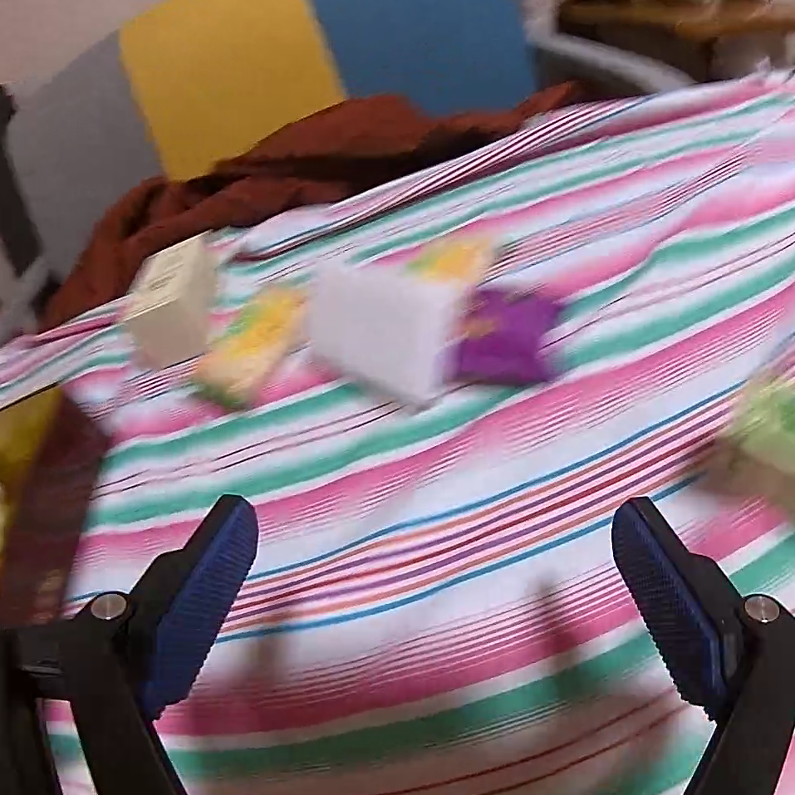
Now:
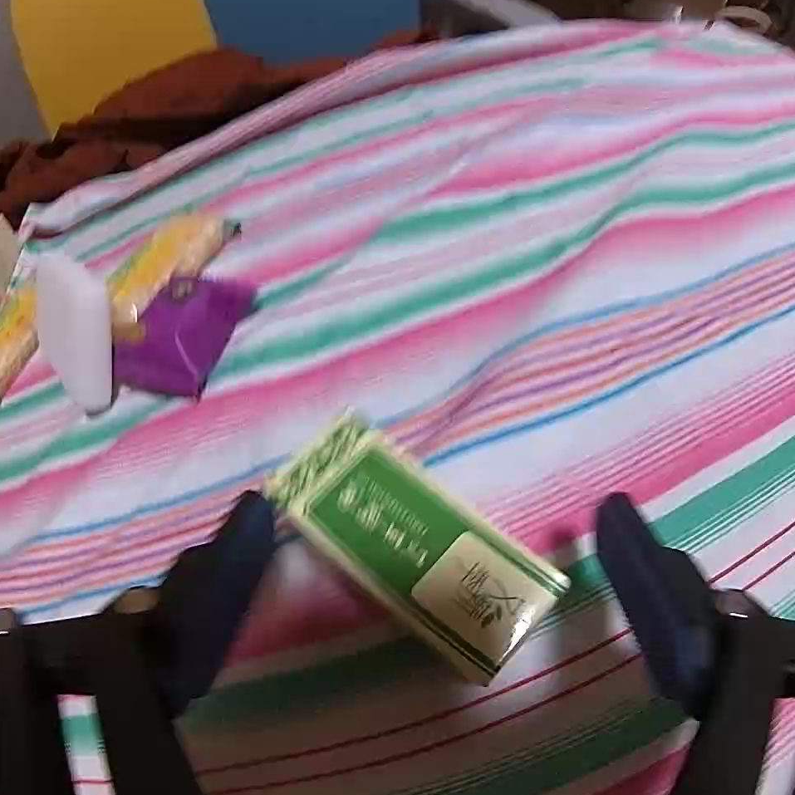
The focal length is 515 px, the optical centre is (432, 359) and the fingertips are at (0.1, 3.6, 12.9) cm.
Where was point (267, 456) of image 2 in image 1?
[646, 425]
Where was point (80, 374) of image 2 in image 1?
[416, 367]
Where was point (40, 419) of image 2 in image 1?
[332, 420]
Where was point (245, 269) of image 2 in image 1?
[543, 283]
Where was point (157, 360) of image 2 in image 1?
[505, 354]
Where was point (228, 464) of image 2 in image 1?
[613, 434]
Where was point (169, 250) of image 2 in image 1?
[455, 265]
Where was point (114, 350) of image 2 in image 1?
[442, 348]
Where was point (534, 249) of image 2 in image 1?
[773, 267]
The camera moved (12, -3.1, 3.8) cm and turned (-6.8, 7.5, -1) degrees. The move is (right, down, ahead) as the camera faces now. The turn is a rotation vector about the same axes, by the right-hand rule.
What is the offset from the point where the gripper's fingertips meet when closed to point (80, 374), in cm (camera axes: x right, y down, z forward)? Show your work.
In image 1: (416, 367)
Lens distortion: too large to triangulate
Estimated depth ≈ 19.6 cm
Right of the camera ≈ -16.1 cm
Down from the camera ≈ 0.7 cm
From the fingertips = (right, down, depth) - fingertips = (-16.1, 0.7, 19.6) - (0.1, 3.6, 12.9) = (-16.2, -2.9, 6.7) cm
If I closed now, would that point be between the fingertips? no
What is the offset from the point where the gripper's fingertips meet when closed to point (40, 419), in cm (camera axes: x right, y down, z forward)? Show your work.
In image 1: (332, 420)
Lens distortion: too large to triangulate
Estimated depth ≈ 21.0 cm
Right of the camera ≈ -20.5 cm
Down from the camera ≈ 3.1 cm
From the fingertips = (right, down, depth) - fingertips = (-20.5, 3.1, 21.0) - (0.1, 3.6, 12.9) = (-20.6, -0.5, 8.1) cm
If I closed now, would that point be between the fingertips? no
